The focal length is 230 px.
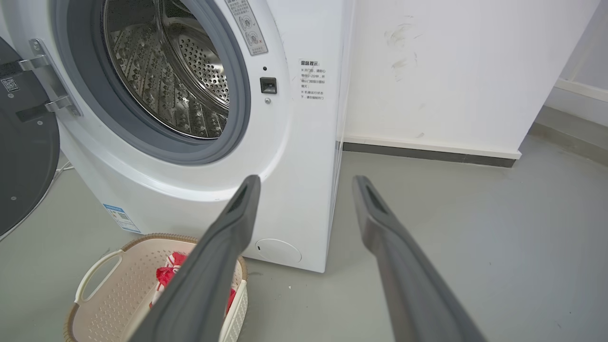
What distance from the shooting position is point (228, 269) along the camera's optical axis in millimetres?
73

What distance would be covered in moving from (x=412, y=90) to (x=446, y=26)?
210mm

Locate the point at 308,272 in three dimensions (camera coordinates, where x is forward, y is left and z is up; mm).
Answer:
(615, -14, -278)

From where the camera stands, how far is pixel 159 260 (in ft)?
1.856

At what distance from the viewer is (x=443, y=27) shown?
2.284ft

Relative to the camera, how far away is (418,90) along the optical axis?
2.707ft

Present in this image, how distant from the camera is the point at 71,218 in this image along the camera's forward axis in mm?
768

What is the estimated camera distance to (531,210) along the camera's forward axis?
0.745 metres

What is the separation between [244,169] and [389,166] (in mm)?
691

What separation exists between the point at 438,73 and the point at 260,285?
856 mm

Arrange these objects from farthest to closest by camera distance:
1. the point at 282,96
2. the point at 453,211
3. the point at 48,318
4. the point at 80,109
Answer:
the point at 453,211
the point at 48,318
the point at 80,109
the point at 282,96

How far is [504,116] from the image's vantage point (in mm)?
803

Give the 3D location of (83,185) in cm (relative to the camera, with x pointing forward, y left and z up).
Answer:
(89.8, 86.6, -7.1)

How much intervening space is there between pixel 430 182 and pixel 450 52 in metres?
0.443

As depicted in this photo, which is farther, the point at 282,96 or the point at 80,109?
the point at 80,109

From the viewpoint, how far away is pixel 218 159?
0.443m

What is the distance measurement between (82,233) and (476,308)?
1125 mm

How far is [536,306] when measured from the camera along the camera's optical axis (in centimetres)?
51.8

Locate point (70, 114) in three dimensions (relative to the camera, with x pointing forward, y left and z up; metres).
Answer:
(0.449, 0.462, 0.105)

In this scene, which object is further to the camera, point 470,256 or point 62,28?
point 470,256

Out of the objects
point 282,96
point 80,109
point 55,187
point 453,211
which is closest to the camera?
point 282,96

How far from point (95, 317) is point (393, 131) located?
1027mm

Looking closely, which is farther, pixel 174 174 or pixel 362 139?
pixel 362 139
